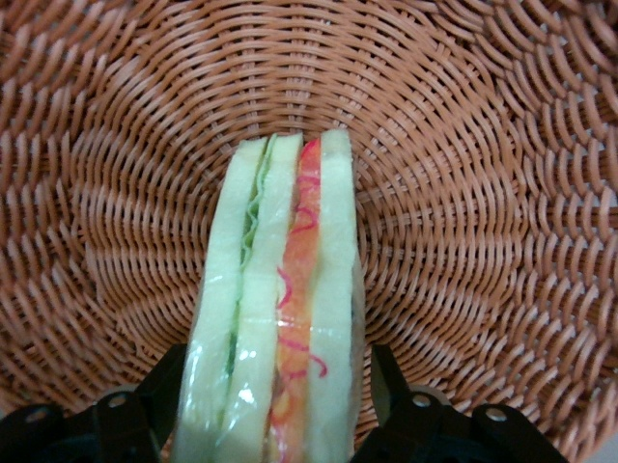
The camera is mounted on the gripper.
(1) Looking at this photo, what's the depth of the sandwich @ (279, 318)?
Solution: Approximately 0.111m.
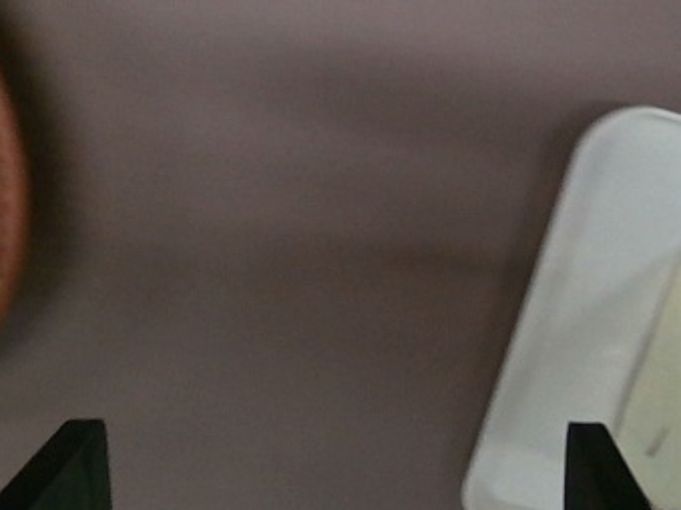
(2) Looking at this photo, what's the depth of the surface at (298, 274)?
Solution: Approximately 0.428m.
